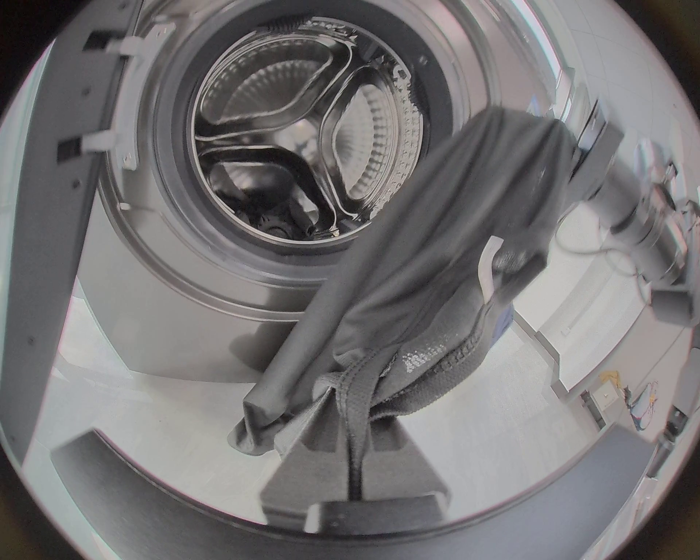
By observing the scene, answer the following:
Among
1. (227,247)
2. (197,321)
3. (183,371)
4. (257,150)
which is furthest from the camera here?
(257,150)

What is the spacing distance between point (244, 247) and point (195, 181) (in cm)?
9.7

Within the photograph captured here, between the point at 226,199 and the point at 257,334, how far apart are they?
34.9 cm

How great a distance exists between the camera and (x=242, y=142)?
1.029 ft

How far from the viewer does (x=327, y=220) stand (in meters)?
0.514

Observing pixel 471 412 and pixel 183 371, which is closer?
pixel 183 371

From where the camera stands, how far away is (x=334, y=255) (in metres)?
0.277

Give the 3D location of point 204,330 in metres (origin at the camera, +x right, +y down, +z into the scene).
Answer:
(-0.207, 0.073, 0.227)

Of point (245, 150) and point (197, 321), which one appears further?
point (245, 150)

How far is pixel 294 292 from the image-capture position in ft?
0.817

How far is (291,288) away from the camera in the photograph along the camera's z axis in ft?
0.795

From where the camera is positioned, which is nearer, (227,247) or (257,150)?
(227,247)

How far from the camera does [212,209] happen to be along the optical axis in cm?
18.7

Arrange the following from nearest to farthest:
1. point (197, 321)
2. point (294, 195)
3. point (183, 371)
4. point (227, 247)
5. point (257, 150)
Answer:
point (227, 247) < point (197, 321) < point (183, 371) < point (257, 150) < point (294, 195)

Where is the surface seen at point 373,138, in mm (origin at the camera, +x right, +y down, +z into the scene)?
(65, -367, 423)

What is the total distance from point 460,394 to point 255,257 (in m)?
0.792

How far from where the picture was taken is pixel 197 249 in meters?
0.163

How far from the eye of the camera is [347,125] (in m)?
0.367

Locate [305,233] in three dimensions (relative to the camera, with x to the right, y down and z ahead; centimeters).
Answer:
(-6.8, -7.2, 28.8)

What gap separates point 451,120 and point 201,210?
0.931 ft

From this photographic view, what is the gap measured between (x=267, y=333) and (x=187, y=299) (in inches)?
4.96

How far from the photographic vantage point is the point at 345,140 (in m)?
0.389

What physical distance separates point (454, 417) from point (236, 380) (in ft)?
2.135
